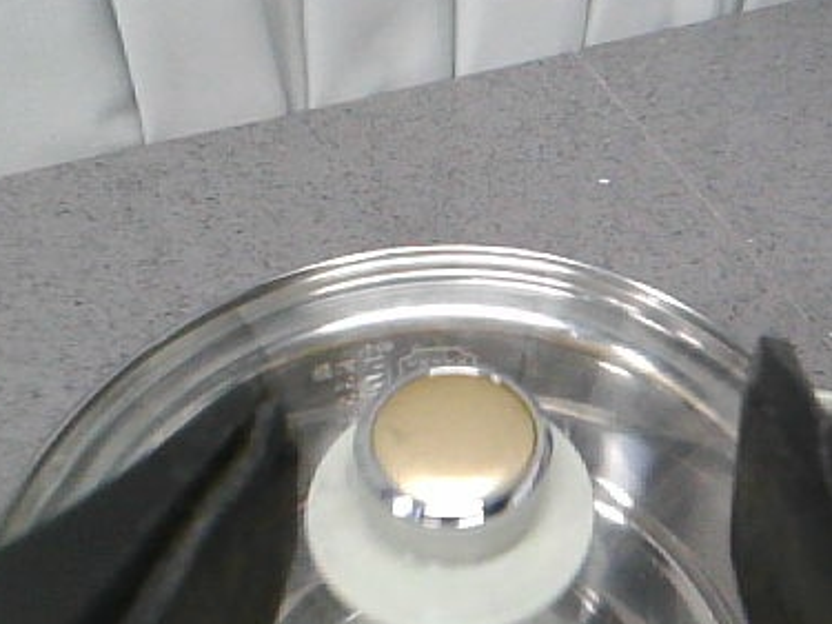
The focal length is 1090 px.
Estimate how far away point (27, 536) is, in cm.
8.1
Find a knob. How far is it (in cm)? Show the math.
Position in the image: (455, 451)
Endpoints: (355, 609), (546, 417)
Apparent span = √((546 - 355)² + (609 - 417)²) = 271 px
True span ≈ 6.0 cm
Depth = focal length × true span / apparent span = 1090 × 6.0 / 271 = 24.1 cm
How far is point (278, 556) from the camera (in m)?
0.105
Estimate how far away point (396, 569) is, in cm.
24.8
